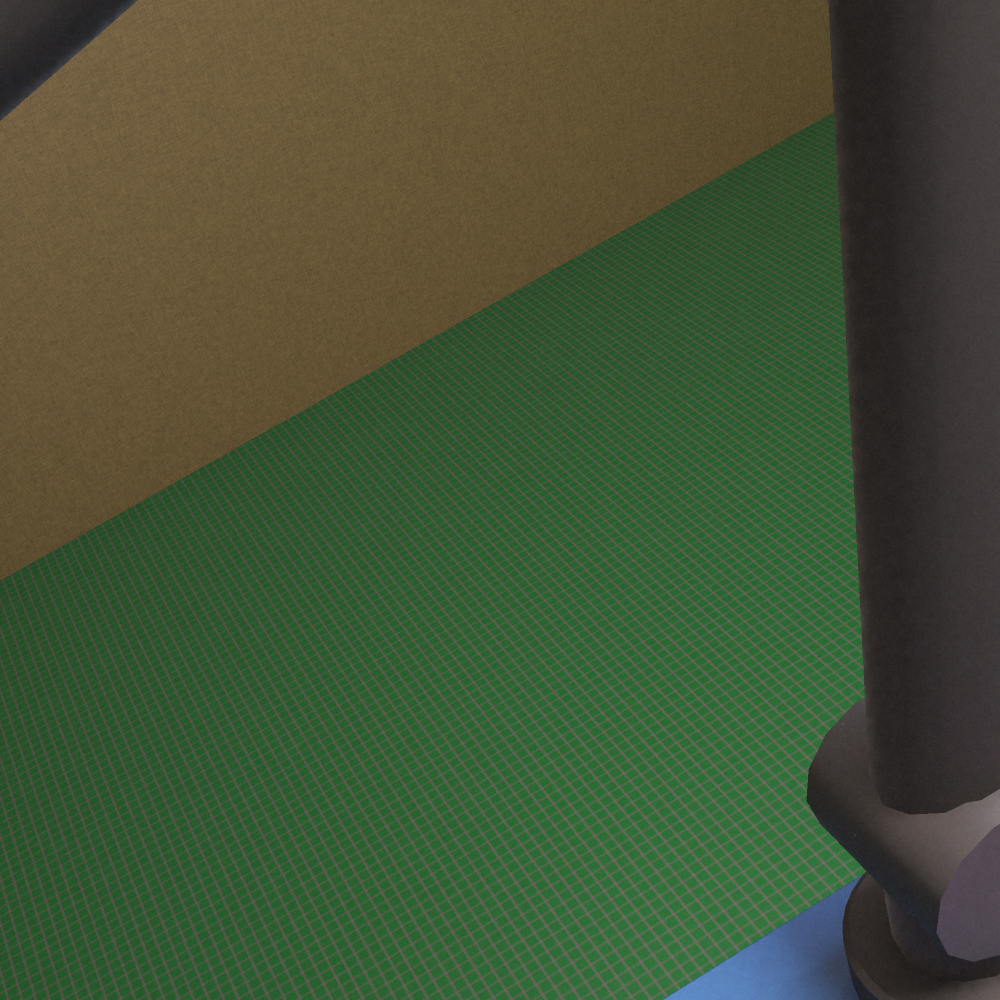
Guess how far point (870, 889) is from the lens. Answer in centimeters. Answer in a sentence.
Seen from the camera, point (870, 889) lies at a depth of 88.3 centimeters.
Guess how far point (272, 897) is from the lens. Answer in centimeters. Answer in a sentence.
Seen from the camera, point (272, 897) lies at a depth of 219.9 centimeters.
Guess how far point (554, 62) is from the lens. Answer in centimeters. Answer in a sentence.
Seen from the camera, point (554, 62) lies at a depth of 320.8 centimeters.
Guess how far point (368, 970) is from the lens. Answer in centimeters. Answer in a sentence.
Seen from the camera, point (368, 970) lies at a depth of 205.5 centimeters.
